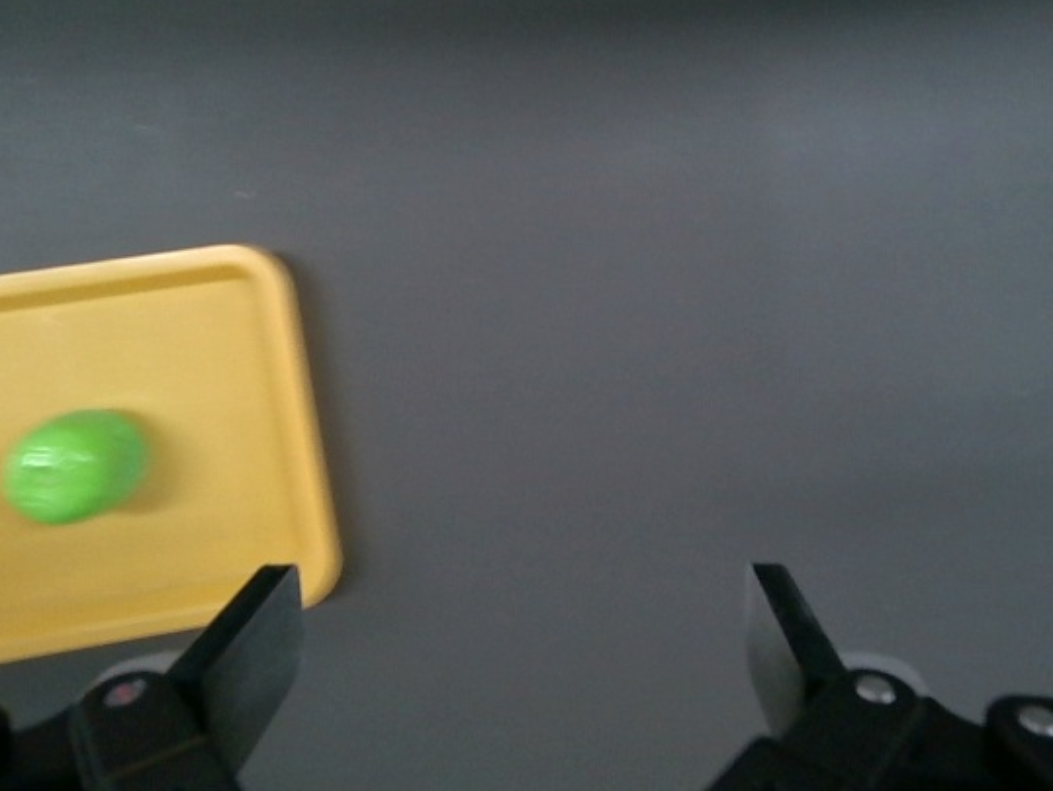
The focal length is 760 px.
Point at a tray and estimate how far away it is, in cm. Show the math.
Location: (183, 341)
Edge pixels: (77, 267), (138, 635)
Apparent size = √((138 - 77)² + (635 - 267)²) = 373 px
Actual size ≈ 27.0 cm
Depth = focal length · actual size / apparent size = 760 · 27.0 / 373 = 55.0 cm
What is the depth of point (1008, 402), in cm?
61.9
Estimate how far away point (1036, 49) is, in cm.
59.6
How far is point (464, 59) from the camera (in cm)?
55.4
